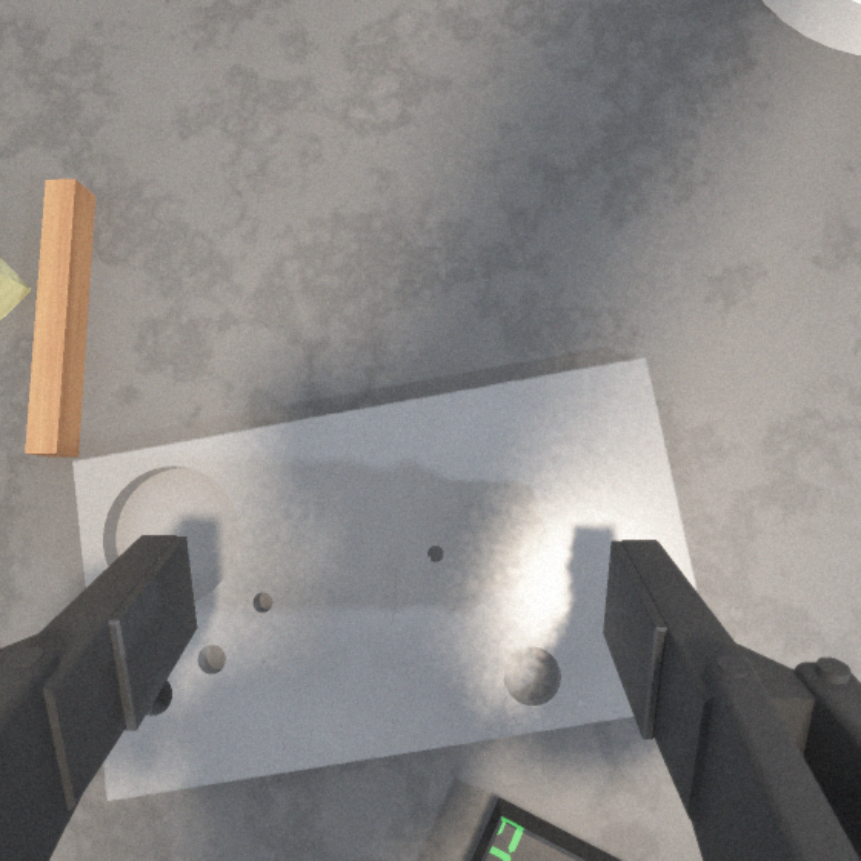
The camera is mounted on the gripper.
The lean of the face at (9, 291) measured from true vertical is 0°.
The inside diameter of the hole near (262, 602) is 0.5 cm.
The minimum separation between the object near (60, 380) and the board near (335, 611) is 0.4 cm.
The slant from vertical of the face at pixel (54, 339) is 90°.
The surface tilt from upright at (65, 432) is 1°.
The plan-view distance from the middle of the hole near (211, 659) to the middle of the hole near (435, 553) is 6.6 cm.
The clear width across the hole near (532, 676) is 1.5 cm.
